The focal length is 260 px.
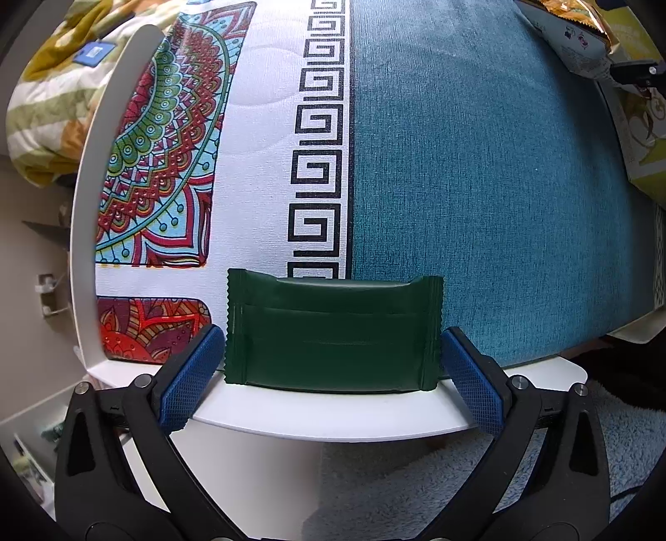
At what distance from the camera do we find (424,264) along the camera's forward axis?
0.104m

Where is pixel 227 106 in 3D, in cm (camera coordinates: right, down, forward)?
(-5.1, -7.2, 10.2)

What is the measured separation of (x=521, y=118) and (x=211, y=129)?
16.9 cm

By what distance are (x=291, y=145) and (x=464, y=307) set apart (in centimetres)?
10.6

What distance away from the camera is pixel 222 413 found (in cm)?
7.5

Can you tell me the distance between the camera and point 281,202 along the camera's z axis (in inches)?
4.06

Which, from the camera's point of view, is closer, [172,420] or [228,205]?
[172,420]

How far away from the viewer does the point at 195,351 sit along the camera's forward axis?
0.265ft

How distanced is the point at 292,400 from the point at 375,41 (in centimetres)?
18.0

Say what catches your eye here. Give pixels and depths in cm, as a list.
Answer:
- white worktop (333, 412): 8.4 cm
- patterned blue cloth (479, 167): 10.3 cm

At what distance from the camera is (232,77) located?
10.2 cm

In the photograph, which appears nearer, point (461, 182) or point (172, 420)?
point (172, 420)

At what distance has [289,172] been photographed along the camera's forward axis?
0.103 meters

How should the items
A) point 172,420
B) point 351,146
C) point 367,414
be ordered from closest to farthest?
point 172,420
point 367,414
point 351,146

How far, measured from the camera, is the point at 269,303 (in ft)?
0.322

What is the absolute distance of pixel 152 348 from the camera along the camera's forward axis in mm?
94

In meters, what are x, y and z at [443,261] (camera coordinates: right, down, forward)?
(0.048, 0.003, 0.104)

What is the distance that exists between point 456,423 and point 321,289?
0.075 metres
